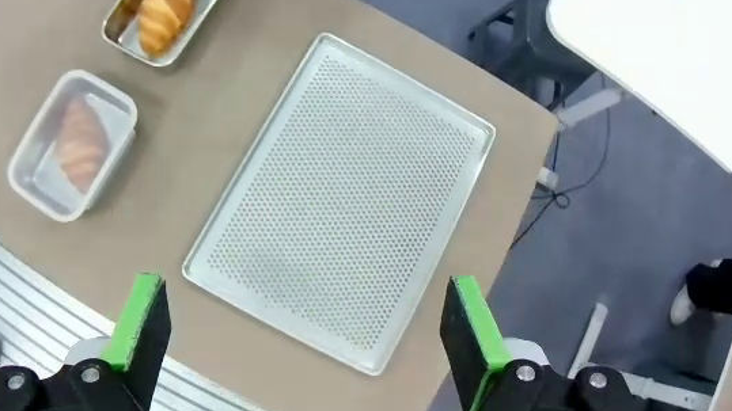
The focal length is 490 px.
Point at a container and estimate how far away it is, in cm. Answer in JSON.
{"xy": [37, 175], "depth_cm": 63.9}
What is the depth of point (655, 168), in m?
1.705
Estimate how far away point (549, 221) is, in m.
1.623
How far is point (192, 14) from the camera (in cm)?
71.6
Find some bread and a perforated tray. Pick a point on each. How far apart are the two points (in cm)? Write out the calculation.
Bread: at (166, 8), depth ≈ 67.0 cm
Perforated tray: at (323, 239), depth ≈ 66.6 cm
Offset in the image plane ≈ 39.6 cm
Depth offset = 67.0 - 66.6 = 0.4 cm
Total distance = √(offset in the image plane² + depth offset²) = √(39.6² + 0.4²) = 39.6 cm
